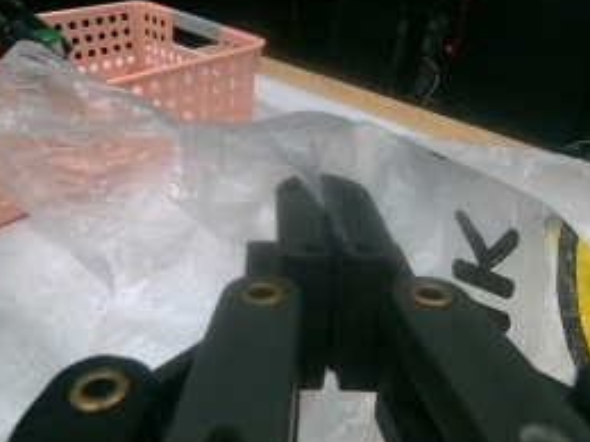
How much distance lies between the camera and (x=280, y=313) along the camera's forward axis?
0.066 metres

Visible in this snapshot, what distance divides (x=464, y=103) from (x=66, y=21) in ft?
5.658

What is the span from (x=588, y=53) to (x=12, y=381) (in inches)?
67.96

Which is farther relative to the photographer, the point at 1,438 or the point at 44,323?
the point at 44,323

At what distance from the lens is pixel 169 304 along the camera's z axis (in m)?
0.262

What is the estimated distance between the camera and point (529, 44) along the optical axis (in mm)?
1647

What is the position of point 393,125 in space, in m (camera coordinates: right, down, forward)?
(0.098, -0.096, 0.494)

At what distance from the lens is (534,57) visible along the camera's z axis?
164.5cm

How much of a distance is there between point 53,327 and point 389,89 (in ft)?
5.817

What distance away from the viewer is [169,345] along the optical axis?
0.247m

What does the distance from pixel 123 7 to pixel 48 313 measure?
0.384 m

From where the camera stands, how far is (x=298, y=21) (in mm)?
1506

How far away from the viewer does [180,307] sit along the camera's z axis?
0.262 meters

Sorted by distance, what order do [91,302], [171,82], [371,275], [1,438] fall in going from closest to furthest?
[371,275]
[1,438]
[91,302]
[171,82]

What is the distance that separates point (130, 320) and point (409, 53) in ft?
6.072

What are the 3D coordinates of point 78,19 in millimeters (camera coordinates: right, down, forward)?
(-224, -209, 492)

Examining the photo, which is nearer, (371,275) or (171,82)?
(371,275)

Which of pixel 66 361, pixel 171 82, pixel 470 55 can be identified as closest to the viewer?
pixel 66 361

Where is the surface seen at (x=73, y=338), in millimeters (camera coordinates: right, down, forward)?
(-113, 60, 250)

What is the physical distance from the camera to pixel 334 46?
59.36 inches

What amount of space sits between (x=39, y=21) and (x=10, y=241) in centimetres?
16.4

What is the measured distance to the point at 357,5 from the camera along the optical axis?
1495 millimetres

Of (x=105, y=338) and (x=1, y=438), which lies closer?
(x=1, y=438)
